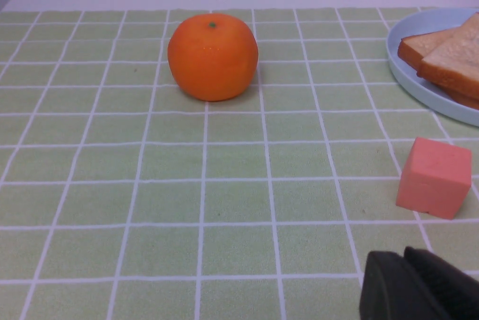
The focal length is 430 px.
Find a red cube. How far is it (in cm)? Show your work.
Pixel: (434, 177)
Edges: (427, 213), (445, 143)
Apparent size = √((445 − 427)² + (213 − 143)²) = 72 px
Real size ≈ 4.7 cm
Distance from the camera = focal length × real size ÷ apparent size = 430 × 4.7 ÷ 72 = 28.1 cm
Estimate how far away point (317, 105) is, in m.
0.363
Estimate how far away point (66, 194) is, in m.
0.291
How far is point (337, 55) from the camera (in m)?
0.419
